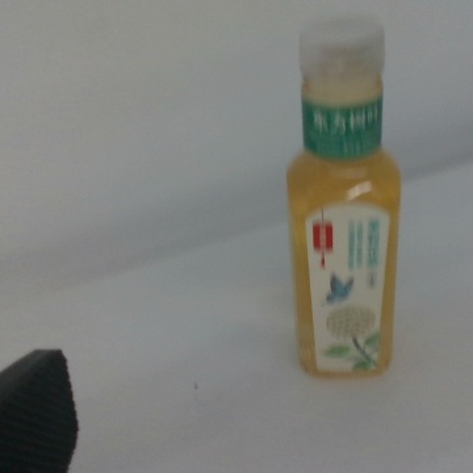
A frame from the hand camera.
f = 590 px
Q: How far off is the juice bottle at (344, 250) from the hand's fingertips? Reply in plain English.
A: 0.201 m, roughly.
